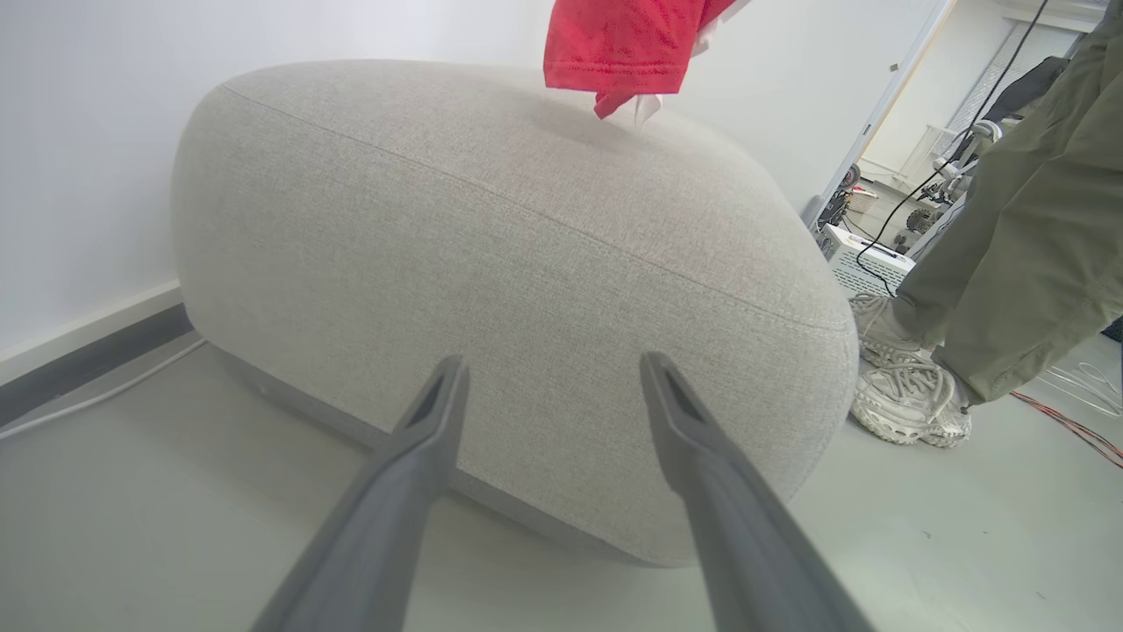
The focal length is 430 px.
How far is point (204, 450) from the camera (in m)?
0.426
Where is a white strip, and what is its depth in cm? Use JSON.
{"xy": [150, 305], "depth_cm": 47.8}
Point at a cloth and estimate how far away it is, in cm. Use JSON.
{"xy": [1012, 292], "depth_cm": 64.3}
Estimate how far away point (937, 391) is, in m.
0.761
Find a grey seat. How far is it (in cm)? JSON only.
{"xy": [423, 218], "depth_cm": 27.3}
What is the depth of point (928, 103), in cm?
314.7
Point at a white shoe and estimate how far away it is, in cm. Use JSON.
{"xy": [906, 389], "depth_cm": 78.7}
